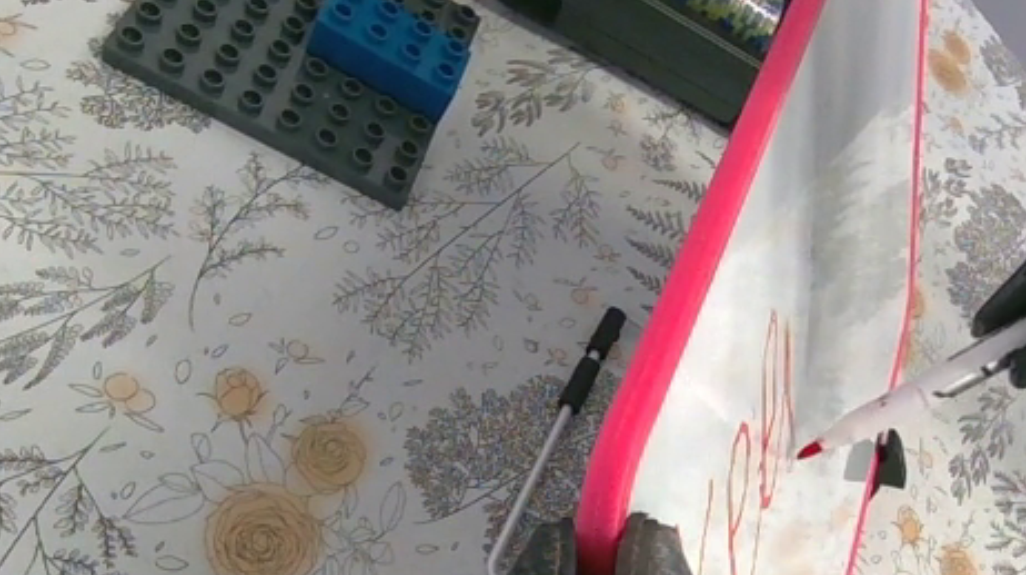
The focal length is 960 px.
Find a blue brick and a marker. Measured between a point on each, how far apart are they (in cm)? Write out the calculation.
Blue brick: at (371, 38), depth ~ 40.3 cm
Marker: at (953, 374), depth ~ 24.2 cm
Offset across the image ~ 24.3 cm
Depth offset = 40.3 - 24.2 = 16.1 cm
Straight-line distance = sqrt(offset across the image**2 + depth offset**2) = sqrt(24.3**2 + 16.1**2) = 29.1 cm
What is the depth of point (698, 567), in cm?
18.7
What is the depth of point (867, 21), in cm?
26.0
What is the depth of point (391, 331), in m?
0.390
